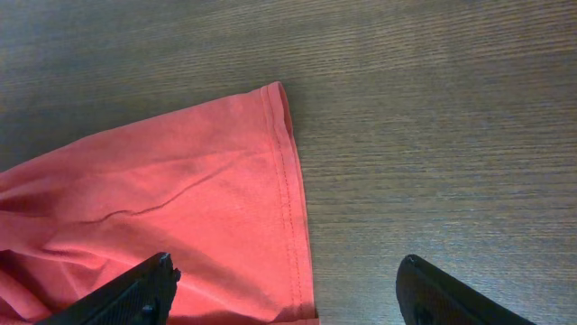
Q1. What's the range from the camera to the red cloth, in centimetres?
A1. ~21cm

